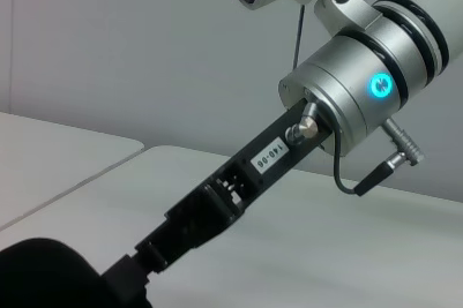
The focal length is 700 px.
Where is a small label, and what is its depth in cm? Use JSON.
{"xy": [276, 149], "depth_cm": 42.8}
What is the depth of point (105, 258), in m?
0.556
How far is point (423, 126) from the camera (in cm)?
80.8
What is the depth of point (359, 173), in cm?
83.7
